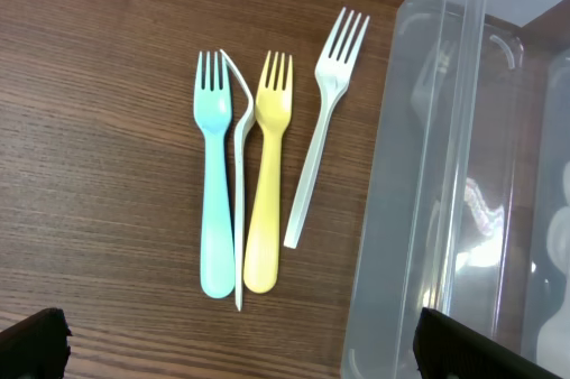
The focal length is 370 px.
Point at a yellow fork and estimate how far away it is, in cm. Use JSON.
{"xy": [273, 101], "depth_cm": 24.9}
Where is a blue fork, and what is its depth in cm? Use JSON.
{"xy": [213, 95], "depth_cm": 24.1}
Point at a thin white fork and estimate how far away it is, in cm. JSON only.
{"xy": [336, 63], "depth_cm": 26.0}
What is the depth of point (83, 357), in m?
0.22
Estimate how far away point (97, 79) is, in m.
0.24
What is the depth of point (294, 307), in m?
0.24
